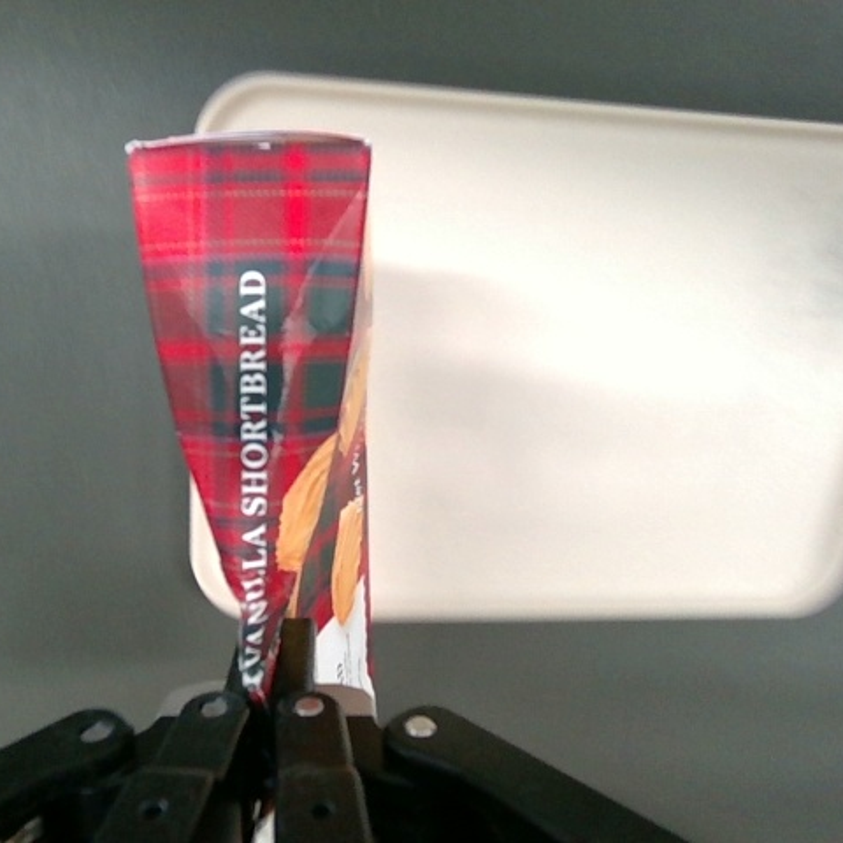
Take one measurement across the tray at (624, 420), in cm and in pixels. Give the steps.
Physical span ≈ 27.3 cm
Edge pixels: (538, 99), (538, 617)
Span in pixels = 617 - 99 = 518 px
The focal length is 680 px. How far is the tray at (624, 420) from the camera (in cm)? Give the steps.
Distance = focal length * physical span / span in pixels = 680 * 27.3 / 518 = 35.8 cm
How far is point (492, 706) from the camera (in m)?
0.405
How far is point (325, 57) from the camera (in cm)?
30.3
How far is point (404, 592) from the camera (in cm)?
37.7
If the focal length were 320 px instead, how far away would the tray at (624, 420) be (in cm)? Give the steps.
Distance = focal length * physical span / span in pixels = 320 * 27.3 / 518 = 16.9 cm
